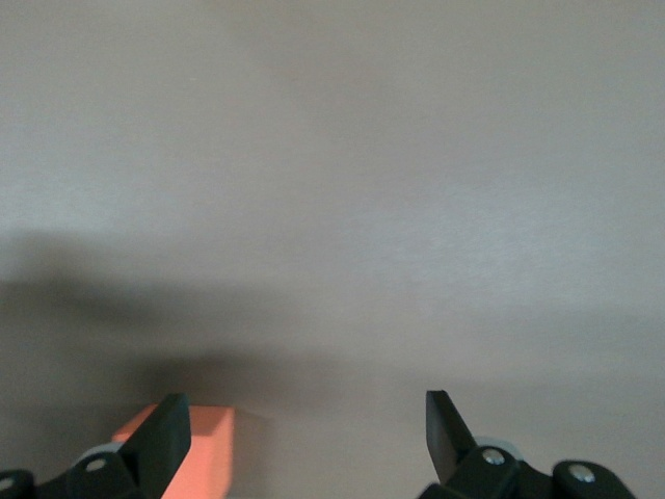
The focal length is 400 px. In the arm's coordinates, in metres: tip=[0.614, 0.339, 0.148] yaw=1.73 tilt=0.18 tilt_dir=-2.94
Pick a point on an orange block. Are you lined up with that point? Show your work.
Orange block: pixel (202, 477)
Going straight down, the gripper lands at: (321, 340)
Error right in the image ≈ -0.073 m
Error up in the image ≈ -0.073 m
Image right, in the arm's axes = (cos(yaw), sin(yaw)) = (cos(1.73), sin(1.73)) = (-0.159, 0.987)
Image up, in the arm's axes = (-sin(yaw), cos(yaw)) = (-0.987, -0.159)
Move = error right * image right + error up * image up = -0.073 * (-0.159, 0.987) + (-0.073) * (-0.987, -0.159) = (0.084, -0.060) m
Goal = tip + move = (0.614, 0.339) + (0.084, -0.060) = (0.698, 0.279) m
Length of the move = sqrt(0.084^2 + (-0.060)^2) = 0.103 m
Lined up (within 0.02 m)? 0.103 >= 0.02, so no
